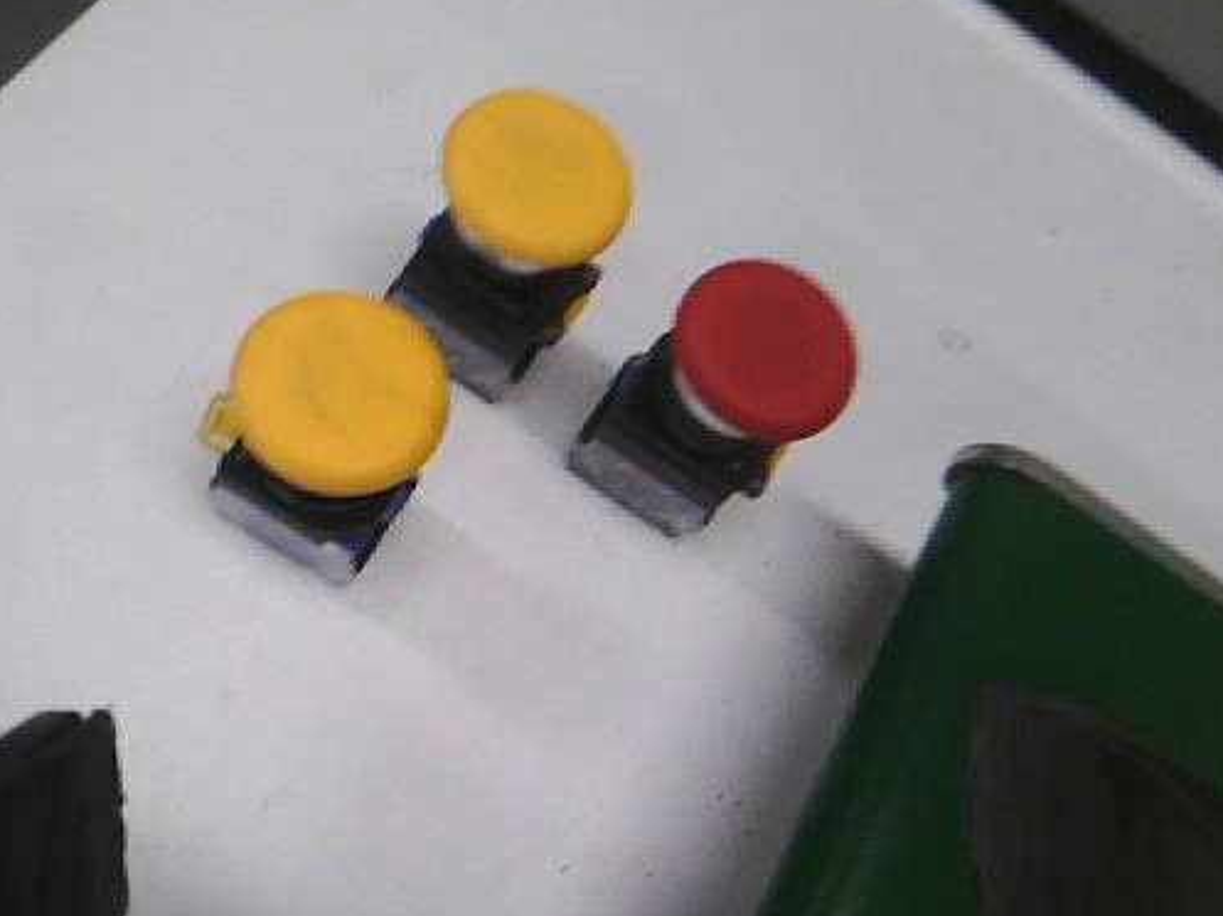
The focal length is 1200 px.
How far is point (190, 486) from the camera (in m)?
0.270
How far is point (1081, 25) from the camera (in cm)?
37.9
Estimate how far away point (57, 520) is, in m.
0.260
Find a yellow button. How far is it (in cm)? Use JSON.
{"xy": [535, 168], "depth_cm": 23.6}
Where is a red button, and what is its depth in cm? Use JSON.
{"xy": [766, 341], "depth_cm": 23.7}
